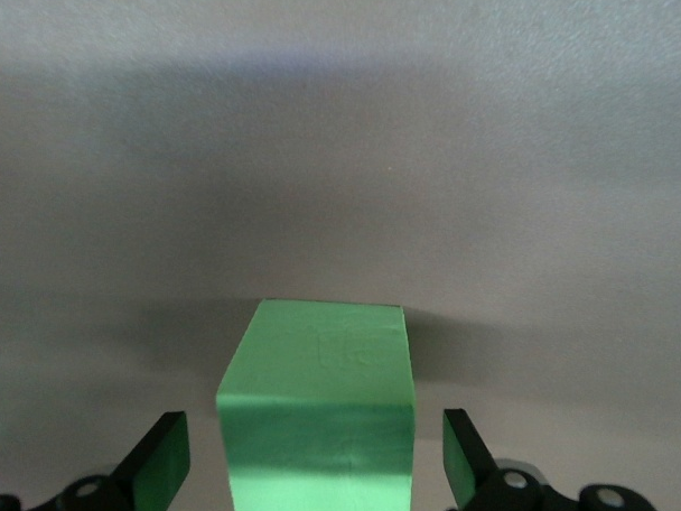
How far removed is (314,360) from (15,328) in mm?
158

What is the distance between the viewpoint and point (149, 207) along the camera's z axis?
170 millimetres

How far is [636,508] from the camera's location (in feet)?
0.297

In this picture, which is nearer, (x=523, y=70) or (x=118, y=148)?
(x=523, y=70)

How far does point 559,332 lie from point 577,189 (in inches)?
2.28

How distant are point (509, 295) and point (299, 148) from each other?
0.097 meters

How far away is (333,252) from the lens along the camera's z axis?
0.168 metres

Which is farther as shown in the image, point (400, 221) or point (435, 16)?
point (400, 221)

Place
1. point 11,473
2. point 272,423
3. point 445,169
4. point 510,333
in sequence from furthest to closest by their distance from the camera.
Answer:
point 11,473 → point 510,333 → point 445,169 → point 272,423

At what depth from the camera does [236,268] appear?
0.176 metres

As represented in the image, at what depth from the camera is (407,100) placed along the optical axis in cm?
14.3

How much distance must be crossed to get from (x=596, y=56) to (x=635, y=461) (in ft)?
0.572

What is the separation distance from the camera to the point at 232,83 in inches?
5.82

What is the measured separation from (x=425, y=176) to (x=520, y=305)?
0.064m

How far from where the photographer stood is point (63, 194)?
172 mm

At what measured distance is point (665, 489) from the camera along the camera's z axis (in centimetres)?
19.6

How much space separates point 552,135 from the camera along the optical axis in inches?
5.59

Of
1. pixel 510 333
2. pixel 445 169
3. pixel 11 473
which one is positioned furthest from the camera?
pixel 11 473

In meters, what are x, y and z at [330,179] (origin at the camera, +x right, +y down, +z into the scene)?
(-0.003, -0.027, 0.157)

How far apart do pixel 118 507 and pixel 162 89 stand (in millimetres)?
128

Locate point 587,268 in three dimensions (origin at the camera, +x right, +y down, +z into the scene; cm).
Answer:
(9.1, 0.5, 15.8)

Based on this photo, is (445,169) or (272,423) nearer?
(272,423)

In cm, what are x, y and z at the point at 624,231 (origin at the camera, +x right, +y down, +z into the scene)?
(10.1, -0.9, 15.2)
